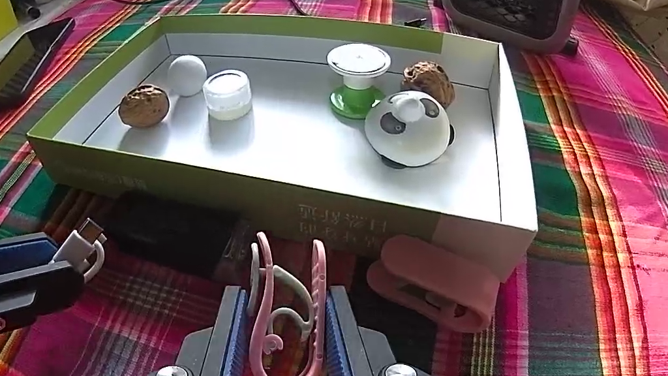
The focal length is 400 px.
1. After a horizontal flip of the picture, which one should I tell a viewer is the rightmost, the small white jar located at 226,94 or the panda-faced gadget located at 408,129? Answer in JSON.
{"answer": "the small white jar"}
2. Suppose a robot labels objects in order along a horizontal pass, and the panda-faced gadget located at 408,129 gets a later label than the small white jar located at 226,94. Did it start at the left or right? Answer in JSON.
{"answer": "left"}
